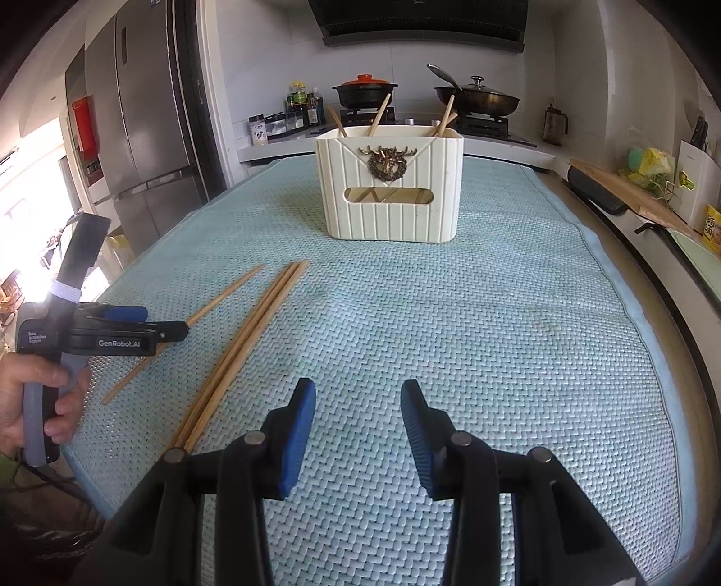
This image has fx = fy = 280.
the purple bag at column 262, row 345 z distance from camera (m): Not visible
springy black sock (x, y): No springy black sock in this image
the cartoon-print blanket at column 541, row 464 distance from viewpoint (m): Not in this picture
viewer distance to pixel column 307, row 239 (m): 0.346
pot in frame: YES
